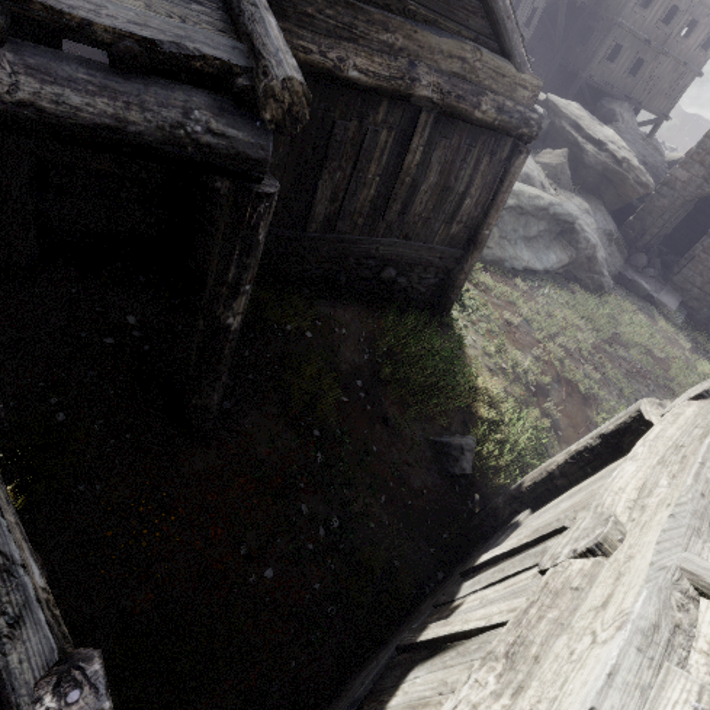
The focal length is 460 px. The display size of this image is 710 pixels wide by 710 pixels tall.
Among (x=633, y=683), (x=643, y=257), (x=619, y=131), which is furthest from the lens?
(x=619, y=131)

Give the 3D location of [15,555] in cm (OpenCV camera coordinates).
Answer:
(-110, 65, 154)

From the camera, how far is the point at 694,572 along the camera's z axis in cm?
205

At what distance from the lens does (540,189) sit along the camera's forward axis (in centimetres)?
1636

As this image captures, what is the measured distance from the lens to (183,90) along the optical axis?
10.9 feet

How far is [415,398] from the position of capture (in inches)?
278

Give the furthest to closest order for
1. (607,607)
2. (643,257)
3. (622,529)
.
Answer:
(643,257) → (622,529) → (607,607)

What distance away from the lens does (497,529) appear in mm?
6438

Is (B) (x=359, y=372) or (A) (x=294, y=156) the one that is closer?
(A) (x=294, y=156)

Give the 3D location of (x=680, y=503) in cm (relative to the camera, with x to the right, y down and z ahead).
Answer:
(171, 78, 245)

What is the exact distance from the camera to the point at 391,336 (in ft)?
24.0

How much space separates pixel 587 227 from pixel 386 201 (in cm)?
1253

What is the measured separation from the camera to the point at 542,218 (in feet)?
49.0

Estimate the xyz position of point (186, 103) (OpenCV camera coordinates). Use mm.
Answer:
(-1220, -1822, 3325)

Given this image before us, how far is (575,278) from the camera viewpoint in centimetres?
1652

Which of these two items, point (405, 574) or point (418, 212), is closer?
point (405, 574)

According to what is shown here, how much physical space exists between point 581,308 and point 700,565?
12907 mm

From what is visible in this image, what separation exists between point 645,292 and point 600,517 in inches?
767

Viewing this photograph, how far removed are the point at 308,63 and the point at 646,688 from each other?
6.02m

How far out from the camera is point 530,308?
12.3m

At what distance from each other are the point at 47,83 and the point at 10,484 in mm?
3660

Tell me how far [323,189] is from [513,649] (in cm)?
582

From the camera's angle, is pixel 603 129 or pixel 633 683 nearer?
pixel 633 683
